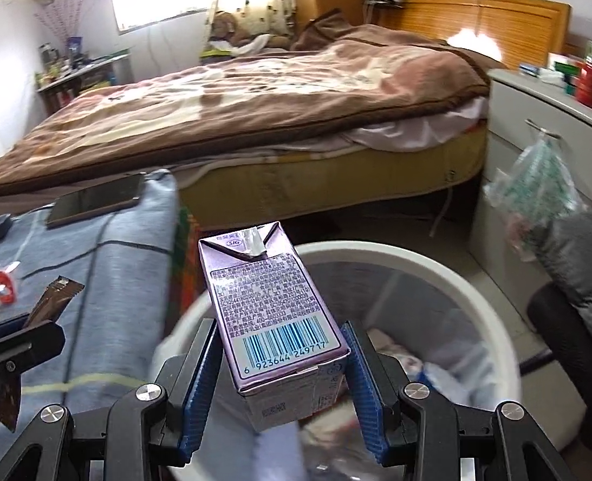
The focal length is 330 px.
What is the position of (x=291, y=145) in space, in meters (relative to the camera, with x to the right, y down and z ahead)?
(-0.009, -0.220, 0.755)

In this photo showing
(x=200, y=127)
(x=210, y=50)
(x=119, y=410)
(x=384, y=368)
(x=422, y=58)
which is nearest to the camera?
(x=119, y=410)

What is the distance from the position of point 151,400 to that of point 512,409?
9.1 centimetres

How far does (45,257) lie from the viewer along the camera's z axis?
32.2 centimetres

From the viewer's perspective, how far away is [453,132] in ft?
2.50

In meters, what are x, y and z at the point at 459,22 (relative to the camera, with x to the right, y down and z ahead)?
(0.737, -0.963, 1.120)

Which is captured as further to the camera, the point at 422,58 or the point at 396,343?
the point at 422,58

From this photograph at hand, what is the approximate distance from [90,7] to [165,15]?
69.8 centimetres

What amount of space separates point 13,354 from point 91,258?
0.22m

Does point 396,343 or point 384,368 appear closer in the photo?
point 384,368

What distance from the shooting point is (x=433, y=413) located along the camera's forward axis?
6.6 centimetres

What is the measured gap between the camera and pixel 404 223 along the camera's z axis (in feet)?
3.63

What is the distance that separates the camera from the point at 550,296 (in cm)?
34.0

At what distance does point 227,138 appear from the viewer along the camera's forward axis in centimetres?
72.6

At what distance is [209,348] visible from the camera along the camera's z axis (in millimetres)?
100

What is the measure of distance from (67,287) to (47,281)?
0.663 ft

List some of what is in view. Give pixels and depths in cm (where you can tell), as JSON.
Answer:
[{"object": "white nightstand", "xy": [556, 130]}, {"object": "white trash bin", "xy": [464, 297], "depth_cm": 22.8}, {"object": "purple drink carton", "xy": [272, 314], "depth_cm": 10.8}]

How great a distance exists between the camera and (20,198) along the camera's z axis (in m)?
0.63
